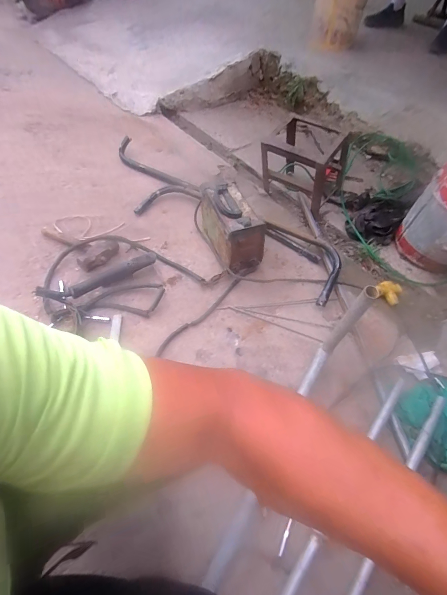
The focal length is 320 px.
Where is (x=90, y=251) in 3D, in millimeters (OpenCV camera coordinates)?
(-463, -160, 1098)

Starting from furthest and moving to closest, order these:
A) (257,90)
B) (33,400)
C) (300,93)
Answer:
(257,90) > (300,93) > (33,400)

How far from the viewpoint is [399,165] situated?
5.188ft

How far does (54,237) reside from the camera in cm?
117.2

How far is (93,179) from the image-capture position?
1.468m

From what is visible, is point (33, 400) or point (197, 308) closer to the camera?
point (33, 400)

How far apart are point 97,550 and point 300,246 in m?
1.075

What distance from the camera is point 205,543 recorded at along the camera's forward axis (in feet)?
2.161

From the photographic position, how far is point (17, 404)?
0.163 m

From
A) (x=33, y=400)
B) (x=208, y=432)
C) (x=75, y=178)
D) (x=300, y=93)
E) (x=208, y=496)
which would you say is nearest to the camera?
(x=33, y=400)

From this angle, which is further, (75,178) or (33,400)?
(75,178)

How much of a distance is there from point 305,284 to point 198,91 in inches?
64.44

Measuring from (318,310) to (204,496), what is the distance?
629 mm

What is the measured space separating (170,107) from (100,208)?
3.331ft

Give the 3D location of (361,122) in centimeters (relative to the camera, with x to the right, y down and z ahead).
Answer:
(72.9, -93.0, 167.5)

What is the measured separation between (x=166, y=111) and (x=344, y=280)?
1.599m

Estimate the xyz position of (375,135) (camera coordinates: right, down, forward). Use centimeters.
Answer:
(78.0, -83.5, 162.8)

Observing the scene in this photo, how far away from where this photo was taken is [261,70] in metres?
2.130

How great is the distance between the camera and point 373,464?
0.213 meters

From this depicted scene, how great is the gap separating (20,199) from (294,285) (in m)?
1.211

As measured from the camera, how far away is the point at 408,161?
1561 mm

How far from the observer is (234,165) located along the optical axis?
5.390 ft

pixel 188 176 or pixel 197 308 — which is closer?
pixel 197 308
